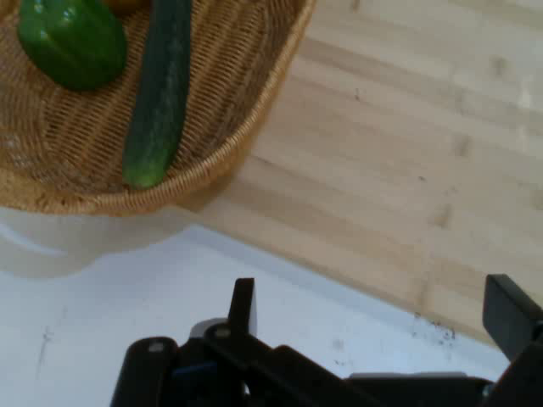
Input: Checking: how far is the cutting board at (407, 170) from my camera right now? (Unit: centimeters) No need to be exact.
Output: 45
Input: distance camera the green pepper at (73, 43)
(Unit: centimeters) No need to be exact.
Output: 42
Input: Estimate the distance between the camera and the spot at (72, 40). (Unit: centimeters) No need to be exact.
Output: 42
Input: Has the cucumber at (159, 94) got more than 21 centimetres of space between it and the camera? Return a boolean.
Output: true
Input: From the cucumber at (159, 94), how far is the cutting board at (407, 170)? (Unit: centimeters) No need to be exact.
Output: 22
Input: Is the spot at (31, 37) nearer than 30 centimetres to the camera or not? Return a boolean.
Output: false
